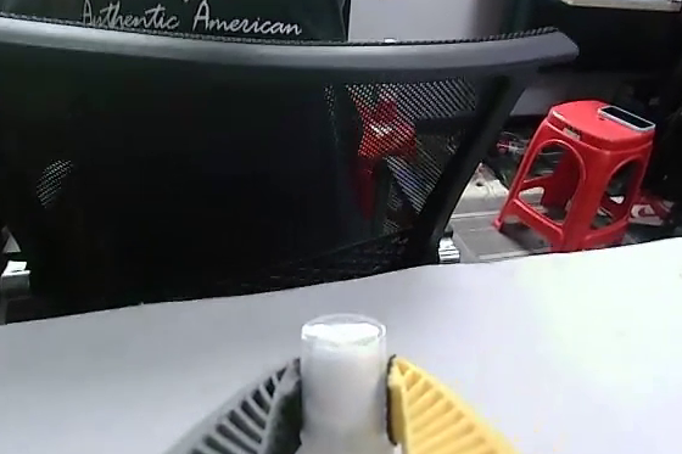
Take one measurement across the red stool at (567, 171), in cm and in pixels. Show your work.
Real size ≈ 36.7 cm
Endpoints: (524, 154), (638, 201)
Size in pixels = √((638 - 524)² + (201 - 154)²) = 123 px
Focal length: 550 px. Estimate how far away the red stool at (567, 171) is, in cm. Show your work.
Depth = focal length × real size / size in pixels = 550 × 36.7 / 123 = 164.1 cm
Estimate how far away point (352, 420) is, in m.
0.123
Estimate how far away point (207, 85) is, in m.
0.406
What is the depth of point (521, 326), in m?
0.429
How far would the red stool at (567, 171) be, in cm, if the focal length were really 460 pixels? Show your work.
Depth = focal length × real size / size in pixels = 460 × 36.7 / 123 = 137.3 cm
